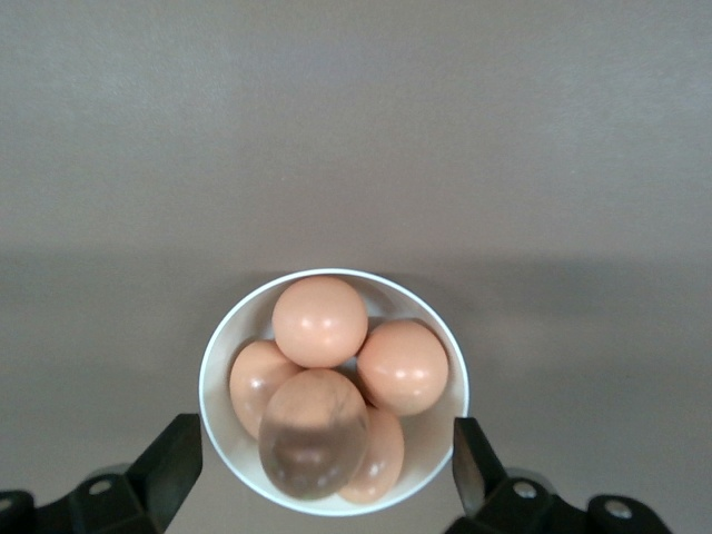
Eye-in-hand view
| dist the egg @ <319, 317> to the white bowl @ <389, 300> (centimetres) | 4 |
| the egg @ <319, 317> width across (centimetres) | 4 |
